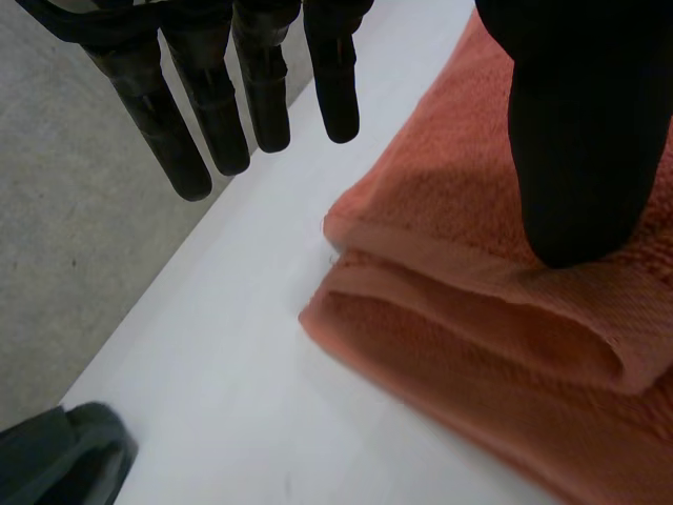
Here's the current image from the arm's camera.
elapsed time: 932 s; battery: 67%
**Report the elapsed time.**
932 s

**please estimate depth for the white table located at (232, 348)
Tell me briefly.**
Roughly 11.1 inches.

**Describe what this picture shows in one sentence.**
A black robotic hand reaches over a folded orange-red towel lying on a white surface, with a grey floor beyond the edge and a dark object in the lower left corner.

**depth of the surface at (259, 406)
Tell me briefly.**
Depth: 8.7 inches.

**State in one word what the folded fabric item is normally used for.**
Drying

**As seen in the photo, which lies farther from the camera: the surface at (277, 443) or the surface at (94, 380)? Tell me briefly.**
I'd go with the surface at (94, 380).

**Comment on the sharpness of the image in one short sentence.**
The image is somewhat soft and slightly blurry.

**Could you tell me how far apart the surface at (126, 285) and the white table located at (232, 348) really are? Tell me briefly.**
It's about 15.9 inches.

